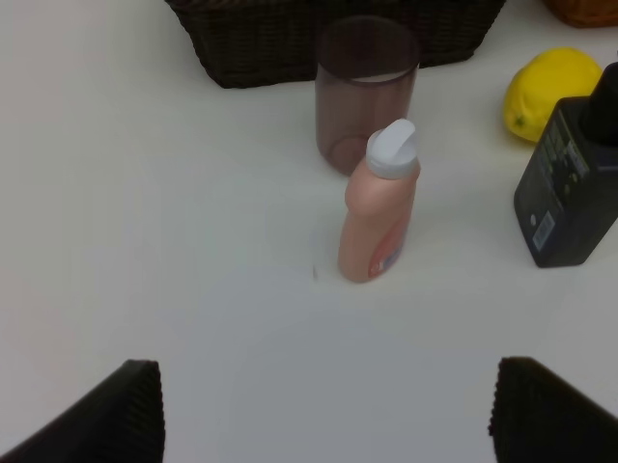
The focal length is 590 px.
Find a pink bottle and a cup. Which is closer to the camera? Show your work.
Pink bottle: pixel (379, 207), depth ≈ 30.3 cm
Cup: pixel (365, 92), depth ≈ 33.7 cm
Compare the depths: 30.3 < 33.7
Answer: pink bottle
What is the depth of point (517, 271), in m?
0.364
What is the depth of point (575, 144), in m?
0.306
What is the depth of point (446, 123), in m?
0.436
